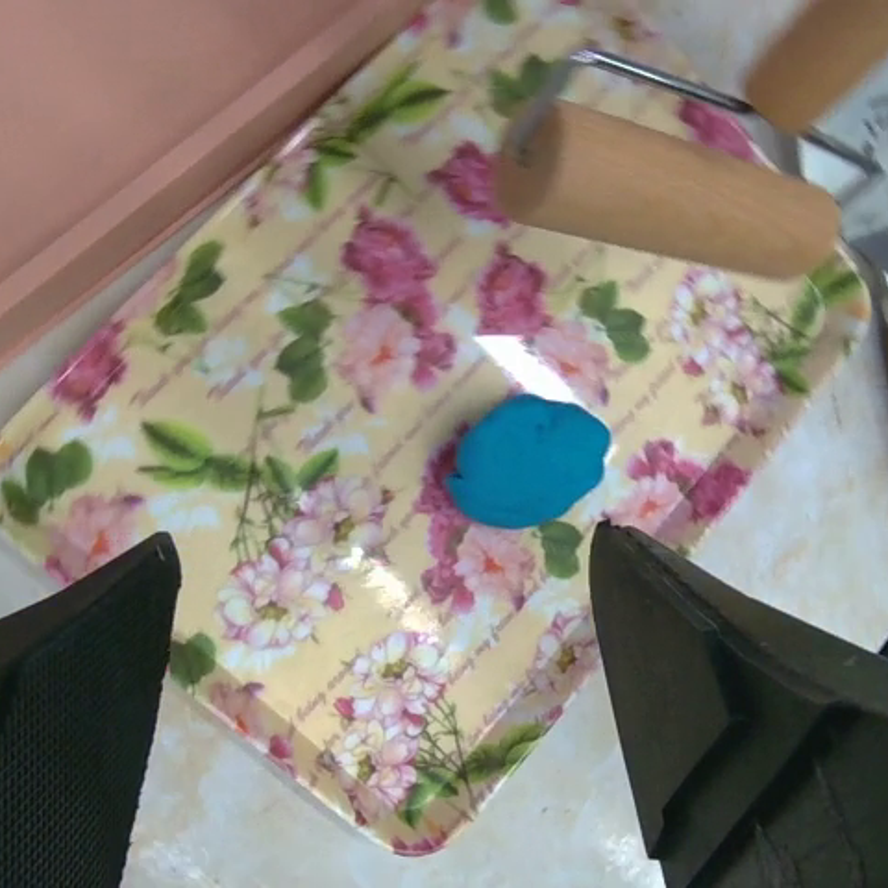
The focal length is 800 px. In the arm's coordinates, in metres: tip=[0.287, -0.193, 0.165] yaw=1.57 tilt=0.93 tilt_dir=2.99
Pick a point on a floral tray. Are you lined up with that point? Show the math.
Floral tray: at (248, 420)
Going straight down, the gripper lands at: (320, 517)
Error right in the image ≈ -0.026 m
Error up in the image ≈ 0.034 m
Image right, in the arm's axes = (cos(yaw), sin(yaw)) = (cos(1.57), sin(1.57)) = (0.001, 1.000)
Image up, in the arm's axes = (-sin(yaw), cos(yaw)) = (-1.000, 0.001)
Move = error right × image right + error up × image up = -0.026 × (0.001, 1.000) + 0.034 × (-1.000, 0.001) = (-0.034, -0.026) m
Target = tip + move = (0.287, -0.193) + (-0.034, -0.026) = (0.253, -0.219) m
Length of the move = √((-0.034)² + (-0.026)²) = 0.043 m
Lined up (within 0.02 m)? 0.043 ≥ 0.02, so no
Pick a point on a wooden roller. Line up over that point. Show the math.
Wooden roller: at (615, 184)
Going straight down, the gripper lands at: (320, 517)
Error right in the image ≈ 0.059 m
Error up in the image ≈ 0.084 m
Image right, in the arm's axes = (cos(yaw), sin(yaw)) = (cos(1.57), sin(1.57)) = (0.001, 1.000)
Image up, in the arm's axes = (-sin(yaw), cos(yaw)) = (-1.000, 0.001)
Move = error right × image right + error up × image up = 0.059 × (0.001, 1.000) + 0.084 × (-1.000, 0.001) = (-0.084, 0.059) m
Target = tip + move = (0.287, -0.193) + (-0.084, 0.059) = (0.203, -0.134) m
Length of the move = √((-0.084)² + 0.059²) = 0.103 m
Already lined up (within 0.02 m)? 0.103 ≥ 0.02, so no
